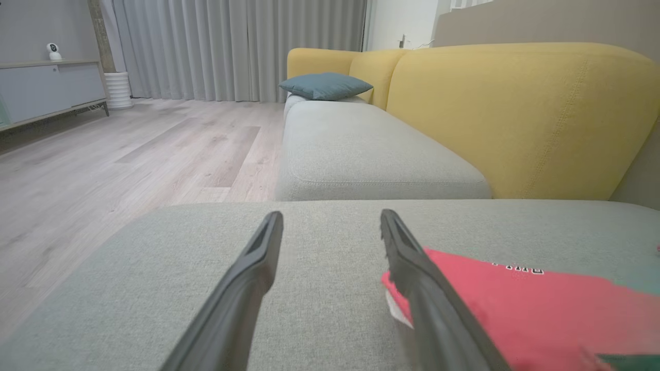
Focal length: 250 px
Input: Estimate the distance that separates the yellow backrest at (515, 113) and pixel (133, 209).
Output: 136.8 centimetres
Input: Pick the farther one: the yellow backrest at (515, 113) or pixel (347, 53).
Output: Pixel (347, 53)
Input: Tell me the distance from the viewpoint to pixel (496, 228).
Output: 36.7 centimetres
Input: Give me the depth of pixel (255, 166).
Output: 147.3 centimetres
Input: Report the point-to-point distance between pixel (560, 135) and pixel (606, 178).
Output: 20.7 centimetres
